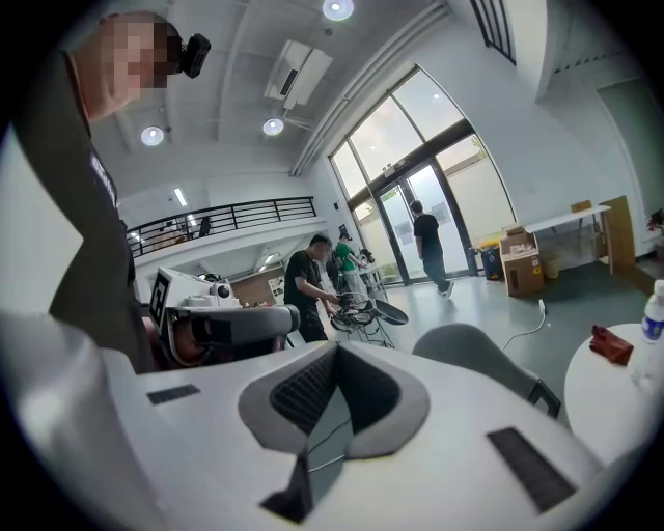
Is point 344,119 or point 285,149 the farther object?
point 285,149

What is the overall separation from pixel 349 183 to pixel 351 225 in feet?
4.19

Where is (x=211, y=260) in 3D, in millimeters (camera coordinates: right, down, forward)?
(-3931, -94, 4148)

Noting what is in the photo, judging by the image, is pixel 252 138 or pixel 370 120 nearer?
pixel 370 120

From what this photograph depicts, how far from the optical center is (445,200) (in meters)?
2.54

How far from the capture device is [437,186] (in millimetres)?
2568

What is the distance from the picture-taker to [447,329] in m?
0.47

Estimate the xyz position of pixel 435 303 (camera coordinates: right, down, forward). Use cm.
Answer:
(160.1, 64.3, 226.5)

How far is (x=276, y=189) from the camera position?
15.050ft

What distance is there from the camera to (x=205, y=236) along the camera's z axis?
3.10 metres

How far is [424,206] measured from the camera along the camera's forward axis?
288.6 centimetres

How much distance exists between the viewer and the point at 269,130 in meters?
3.03

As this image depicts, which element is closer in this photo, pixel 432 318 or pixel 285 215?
pixel 432 318

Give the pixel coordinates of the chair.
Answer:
(489,360)

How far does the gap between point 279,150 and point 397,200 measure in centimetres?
449.5

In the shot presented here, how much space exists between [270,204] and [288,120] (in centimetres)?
248.5

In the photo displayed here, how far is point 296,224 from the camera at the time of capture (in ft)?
14.62

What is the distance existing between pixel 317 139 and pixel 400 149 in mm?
2378
